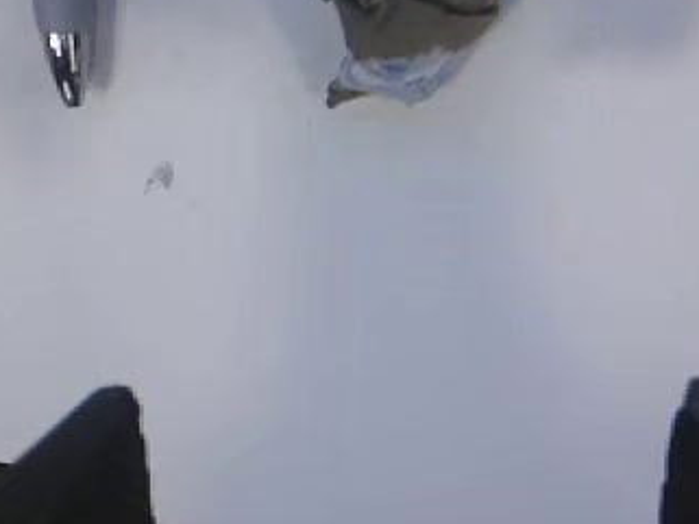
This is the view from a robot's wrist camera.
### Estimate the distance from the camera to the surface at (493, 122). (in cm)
~21.4 cm

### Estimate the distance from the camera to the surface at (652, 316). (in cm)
~22.3 cm

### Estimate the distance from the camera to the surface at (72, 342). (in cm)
~25.9 cm

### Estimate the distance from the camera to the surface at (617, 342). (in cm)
~22.7 cm

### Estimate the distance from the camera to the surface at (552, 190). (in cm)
~21.7 cm

